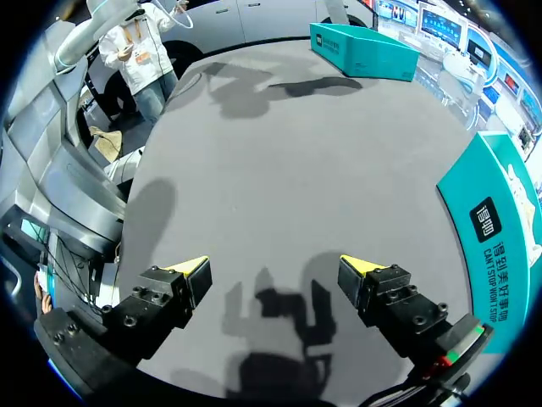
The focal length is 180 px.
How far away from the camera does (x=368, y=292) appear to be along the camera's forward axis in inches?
2.78

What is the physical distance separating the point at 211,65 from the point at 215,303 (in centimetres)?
89.5

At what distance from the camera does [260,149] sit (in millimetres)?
311

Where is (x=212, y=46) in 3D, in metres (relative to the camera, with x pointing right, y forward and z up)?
(-0.854, 1.707, 2.025)

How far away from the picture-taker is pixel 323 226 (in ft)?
0.752

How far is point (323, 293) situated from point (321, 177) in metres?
0.166

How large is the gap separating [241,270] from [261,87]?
0.451 m

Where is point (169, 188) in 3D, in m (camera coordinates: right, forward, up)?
(-0.196, 0.296, 0.012)

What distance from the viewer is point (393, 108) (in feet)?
1.129

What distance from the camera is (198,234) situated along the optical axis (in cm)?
24.5

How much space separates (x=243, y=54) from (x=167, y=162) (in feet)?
2.289

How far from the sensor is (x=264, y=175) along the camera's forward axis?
0.281 meters

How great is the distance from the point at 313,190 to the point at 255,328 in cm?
20.5

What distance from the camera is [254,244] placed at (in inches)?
9.01

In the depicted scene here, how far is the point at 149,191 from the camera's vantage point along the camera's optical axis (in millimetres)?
301

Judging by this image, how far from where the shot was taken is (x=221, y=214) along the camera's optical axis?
257 millimetres

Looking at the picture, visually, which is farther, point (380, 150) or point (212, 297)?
point (380, 150)

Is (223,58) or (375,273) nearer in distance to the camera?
(375,273)

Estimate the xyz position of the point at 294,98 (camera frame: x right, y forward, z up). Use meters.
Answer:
(0.046, 0.386, 0.230)

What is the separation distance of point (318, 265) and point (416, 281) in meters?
0.148

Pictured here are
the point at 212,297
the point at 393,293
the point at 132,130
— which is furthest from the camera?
the point at 132,130

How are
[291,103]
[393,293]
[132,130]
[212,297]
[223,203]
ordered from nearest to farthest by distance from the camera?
1. [393,293]
2. [212,297]
3. [223,203]
4. [291,103]
5. [132,130]

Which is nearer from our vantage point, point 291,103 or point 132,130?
point 291,103
